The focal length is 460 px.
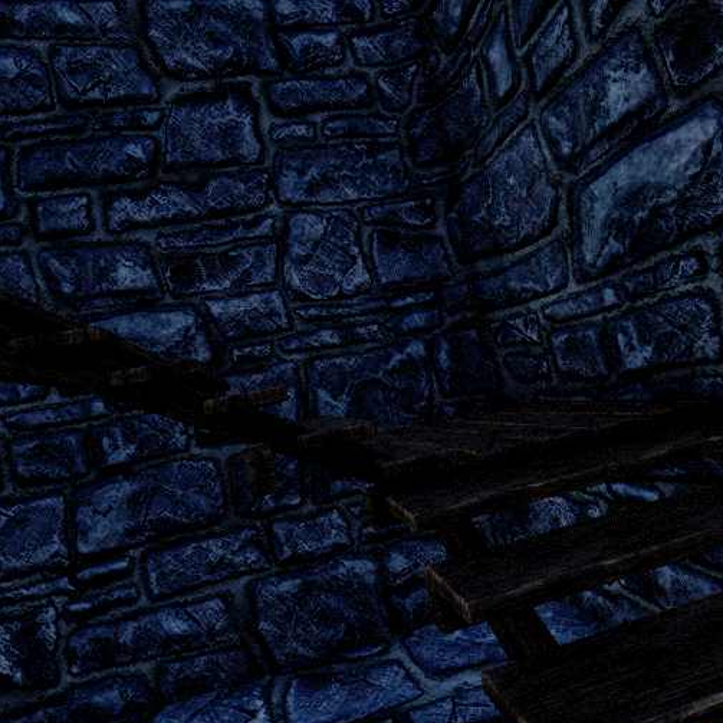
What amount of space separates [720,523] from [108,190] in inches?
173

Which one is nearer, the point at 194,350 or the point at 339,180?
the point at 194,350

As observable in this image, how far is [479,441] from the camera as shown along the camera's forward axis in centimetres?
235

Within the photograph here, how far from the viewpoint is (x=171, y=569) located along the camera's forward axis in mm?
3555

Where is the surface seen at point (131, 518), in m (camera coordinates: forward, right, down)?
(3.53, -1.82, 1.23)

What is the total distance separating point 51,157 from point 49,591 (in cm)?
342

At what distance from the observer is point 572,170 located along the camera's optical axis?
2994 mm

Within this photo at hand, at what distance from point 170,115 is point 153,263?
1312 mm

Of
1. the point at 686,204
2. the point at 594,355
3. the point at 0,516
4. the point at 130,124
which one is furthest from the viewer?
the point at 130,124

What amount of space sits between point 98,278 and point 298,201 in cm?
179

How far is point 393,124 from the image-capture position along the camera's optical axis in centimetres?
435

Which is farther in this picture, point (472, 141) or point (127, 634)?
point (472, 141)

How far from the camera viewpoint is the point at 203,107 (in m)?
3.98

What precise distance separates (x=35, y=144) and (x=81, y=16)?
47.3 inches

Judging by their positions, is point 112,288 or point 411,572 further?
point 411,572

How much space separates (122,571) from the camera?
11.4ft

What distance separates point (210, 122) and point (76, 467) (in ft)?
10.1

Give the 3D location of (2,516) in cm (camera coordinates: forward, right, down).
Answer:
(334, -272, 117)

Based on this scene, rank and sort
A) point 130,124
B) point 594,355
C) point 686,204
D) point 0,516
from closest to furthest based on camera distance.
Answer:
point 686,204
point 594,355
point 0,516
point 130,124

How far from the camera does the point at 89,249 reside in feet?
12.0

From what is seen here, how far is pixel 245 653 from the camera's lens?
3608mm

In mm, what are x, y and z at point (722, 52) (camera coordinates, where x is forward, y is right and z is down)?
(2051, 1535, -1319)

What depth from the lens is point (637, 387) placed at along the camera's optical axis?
2805 millimetres
